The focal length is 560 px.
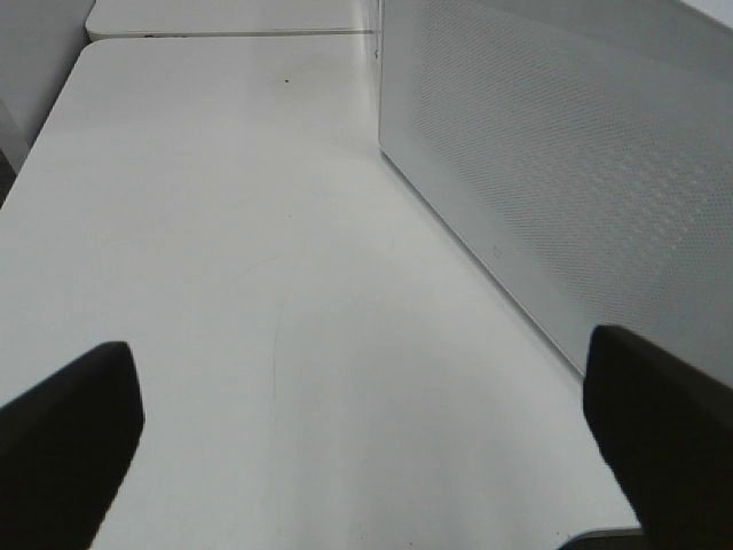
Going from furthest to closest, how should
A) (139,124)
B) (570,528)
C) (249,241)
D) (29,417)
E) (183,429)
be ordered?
(139,124)
(249,241)
(183,429)
(570,528)
(29,417)

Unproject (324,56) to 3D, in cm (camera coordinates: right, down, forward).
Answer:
(-4.8, -23.2, 68.3)

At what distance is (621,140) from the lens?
11.47 inches

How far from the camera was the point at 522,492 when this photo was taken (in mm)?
353

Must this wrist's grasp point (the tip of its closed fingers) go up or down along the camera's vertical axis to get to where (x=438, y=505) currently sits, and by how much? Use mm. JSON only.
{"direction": "down", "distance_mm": 124}

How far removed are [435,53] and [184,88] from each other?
34.3cm

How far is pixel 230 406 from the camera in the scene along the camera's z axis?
39.0 cm

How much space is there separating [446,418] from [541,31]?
0.248 meters

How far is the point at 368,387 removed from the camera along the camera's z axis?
0.399 meters

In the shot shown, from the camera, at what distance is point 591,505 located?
0.348m

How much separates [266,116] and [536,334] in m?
0.360

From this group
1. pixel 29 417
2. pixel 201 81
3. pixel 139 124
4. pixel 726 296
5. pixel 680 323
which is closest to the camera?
pixel 29 417

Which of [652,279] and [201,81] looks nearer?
[652,279]

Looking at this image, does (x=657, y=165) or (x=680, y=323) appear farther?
(x=680, y=323)

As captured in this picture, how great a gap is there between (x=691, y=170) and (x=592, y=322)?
131 millimetres

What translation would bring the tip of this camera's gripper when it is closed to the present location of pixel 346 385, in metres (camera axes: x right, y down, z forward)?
(-0.013, 0.064, 0.279)

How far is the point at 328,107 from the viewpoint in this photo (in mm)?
617

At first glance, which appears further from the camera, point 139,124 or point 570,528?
point 139,124

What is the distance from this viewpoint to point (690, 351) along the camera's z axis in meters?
0.299

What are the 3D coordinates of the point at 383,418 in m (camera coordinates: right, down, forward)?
(0.013, 0.114, 0.384)

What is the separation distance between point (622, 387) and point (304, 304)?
1.156 ft

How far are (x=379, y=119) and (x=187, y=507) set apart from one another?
35.8cm

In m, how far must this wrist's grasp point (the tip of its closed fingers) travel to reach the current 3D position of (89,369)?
0.054

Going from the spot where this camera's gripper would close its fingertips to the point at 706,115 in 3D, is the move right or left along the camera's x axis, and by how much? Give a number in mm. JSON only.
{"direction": "right", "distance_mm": 147}

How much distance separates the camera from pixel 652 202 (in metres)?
0.287

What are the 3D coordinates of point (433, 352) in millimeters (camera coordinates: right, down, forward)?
(51, 76, 418)

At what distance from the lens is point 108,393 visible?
0.351 ft
